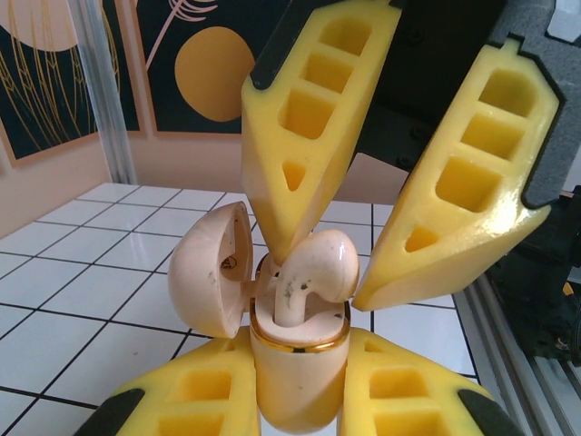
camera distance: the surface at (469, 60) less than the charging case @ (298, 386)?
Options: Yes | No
No
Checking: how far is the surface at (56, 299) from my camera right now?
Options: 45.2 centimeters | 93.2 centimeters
45.2 centimeters
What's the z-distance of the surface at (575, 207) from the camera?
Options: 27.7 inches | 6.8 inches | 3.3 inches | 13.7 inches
13.7 inches
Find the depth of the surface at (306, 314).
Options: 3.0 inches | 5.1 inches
3.0 inches
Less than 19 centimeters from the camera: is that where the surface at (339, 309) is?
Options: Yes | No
Yes
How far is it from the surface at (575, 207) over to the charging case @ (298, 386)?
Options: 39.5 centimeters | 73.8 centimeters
39.5 centimeters
